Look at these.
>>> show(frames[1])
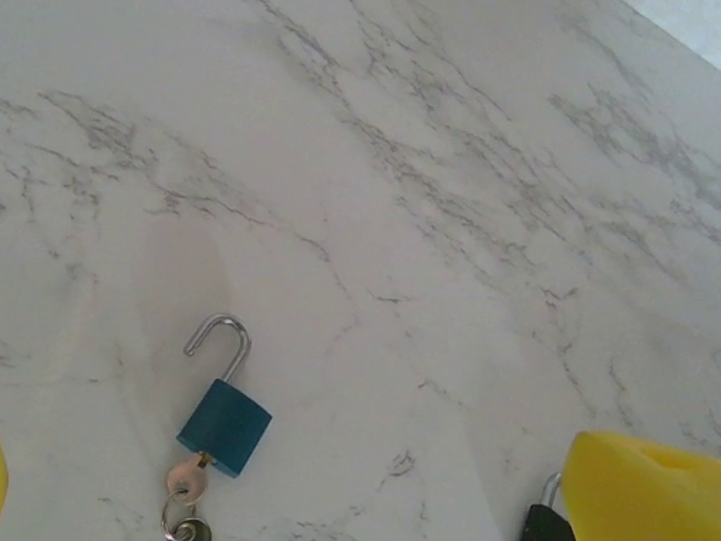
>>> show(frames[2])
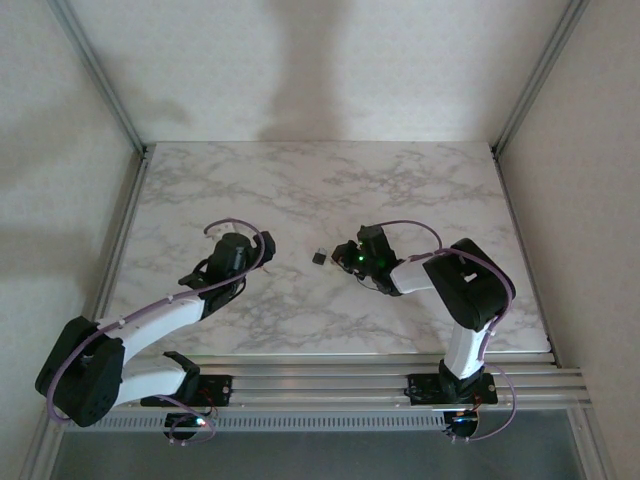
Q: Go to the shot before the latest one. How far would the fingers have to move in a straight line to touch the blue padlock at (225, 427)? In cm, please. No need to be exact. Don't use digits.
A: ten centimetres
